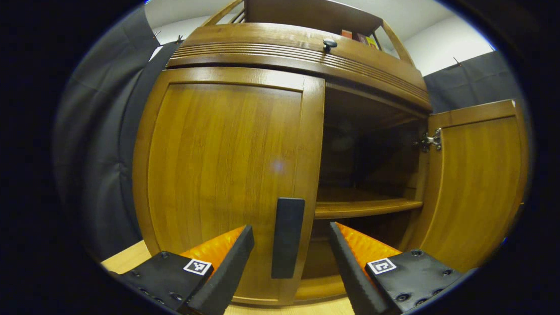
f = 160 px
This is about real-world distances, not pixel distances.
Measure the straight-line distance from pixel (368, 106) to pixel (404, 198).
24.3 cm.
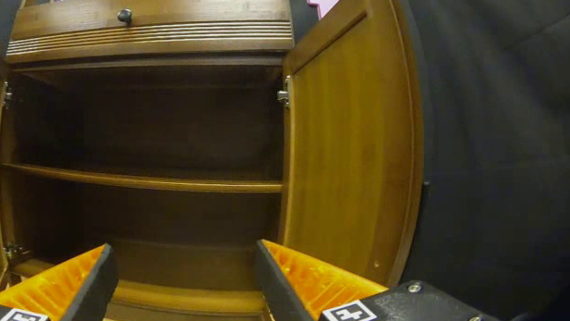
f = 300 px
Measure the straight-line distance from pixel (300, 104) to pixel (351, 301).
33.3 cm.
